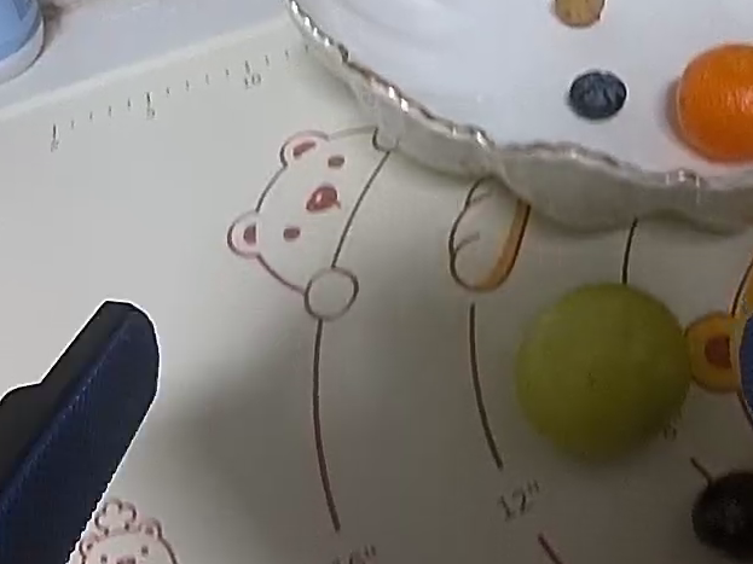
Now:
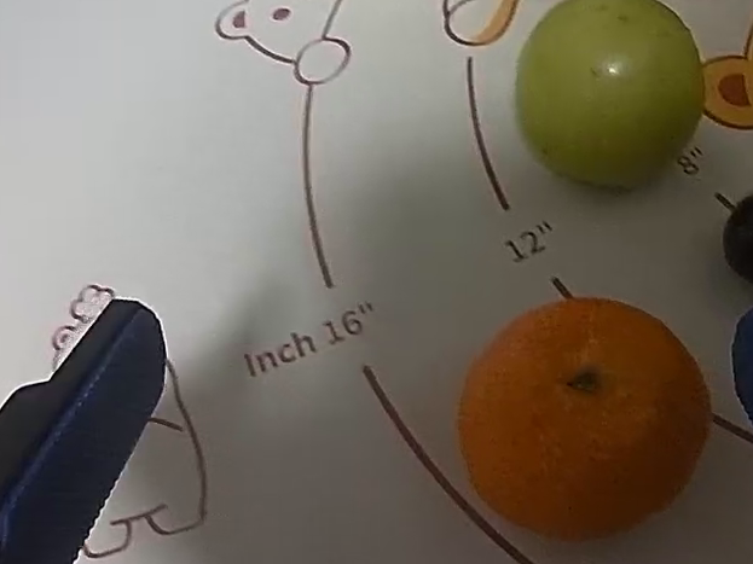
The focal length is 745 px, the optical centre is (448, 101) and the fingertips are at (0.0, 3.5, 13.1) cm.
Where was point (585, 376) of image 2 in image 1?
out of view
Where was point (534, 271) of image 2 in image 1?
[522, 529]
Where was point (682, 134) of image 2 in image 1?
[666, 410]
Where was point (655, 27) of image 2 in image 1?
[648, 322]
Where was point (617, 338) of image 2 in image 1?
out of view
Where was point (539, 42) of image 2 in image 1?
[539, 330]
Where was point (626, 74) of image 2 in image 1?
[617, 366]
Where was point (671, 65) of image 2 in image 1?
[659, 358]
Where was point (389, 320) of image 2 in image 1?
out of view
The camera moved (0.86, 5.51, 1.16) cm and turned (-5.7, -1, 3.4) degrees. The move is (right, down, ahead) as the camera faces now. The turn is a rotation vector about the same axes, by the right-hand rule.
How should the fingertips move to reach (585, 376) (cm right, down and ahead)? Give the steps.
Same point in image 1: out of view, so can't triangulate
Estimated depth ≈ 11.9 cm
Right of the camera ≈ 2.3 cm
Down from the camera ≈ 4.7 cm
From the fingertips = (right, down, depth) - fingertips = (2.3, 4.7, 11.9) - (0.0, 3.5, 13.1) = (2.3, 1.2, -1.2) cm
If I closed now, would that point be between the fingertips? maybe
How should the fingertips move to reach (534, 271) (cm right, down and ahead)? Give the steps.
Same point in image 1: (522, 529)
Lens distortion: too large to triangulate
Estimated depth ≈ 17.7 cm
Right of the camera = (x - centre x) × depth / focal length = (534 - 448) × 17.7 / 745 = 2.0 cm
Down from the camera = (y - centre y) × depth / focal length = (271 - 101) × 17.7 / 745 = 4.0 cm
From the fingertips = (right, down, depth) - fingertips = (2.0, 4.0, 17.7) - (0.0, 3.5, 13.1) = (2.0, 0.5, 4.6) cm
If I closed now, would that point be between the fingertips? no
